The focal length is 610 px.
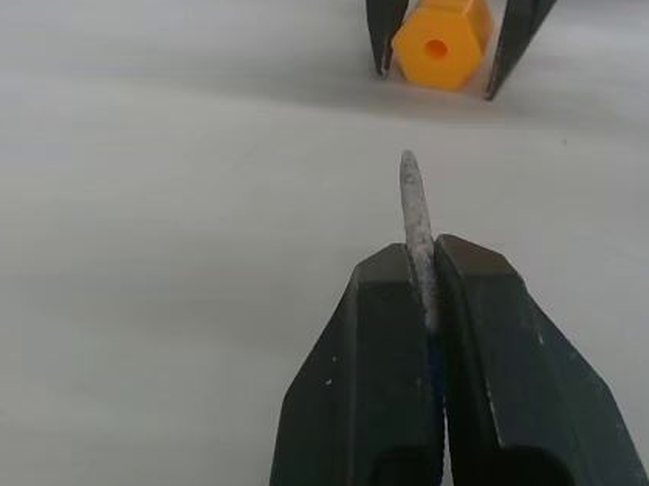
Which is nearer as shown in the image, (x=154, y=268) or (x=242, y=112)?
(x=154, y=268)

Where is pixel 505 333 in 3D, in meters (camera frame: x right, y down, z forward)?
(0.021, 0.010, 0.069)

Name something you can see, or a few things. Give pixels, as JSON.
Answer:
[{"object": "lace", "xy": [415, 214]}]

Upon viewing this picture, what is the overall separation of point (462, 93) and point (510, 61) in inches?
0.83

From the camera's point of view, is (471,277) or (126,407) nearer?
(471,277)

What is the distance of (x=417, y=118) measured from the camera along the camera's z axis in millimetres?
197

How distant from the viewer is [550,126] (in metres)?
0.193

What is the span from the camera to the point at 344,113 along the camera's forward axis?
0.654 ft

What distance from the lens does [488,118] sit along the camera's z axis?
19.6 centimetres

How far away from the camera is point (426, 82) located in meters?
0.210

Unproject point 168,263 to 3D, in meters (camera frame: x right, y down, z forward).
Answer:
(-0.037, 0.005, 0.148)

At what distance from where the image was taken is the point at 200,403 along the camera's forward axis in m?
0.120

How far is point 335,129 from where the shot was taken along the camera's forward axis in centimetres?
19.2

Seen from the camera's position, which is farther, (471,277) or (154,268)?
(154,268)

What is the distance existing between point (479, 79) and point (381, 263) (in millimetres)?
152

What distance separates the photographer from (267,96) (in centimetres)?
20.7

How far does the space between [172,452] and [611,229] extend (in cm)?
11.7

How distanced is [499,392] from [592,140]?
0.148 metres
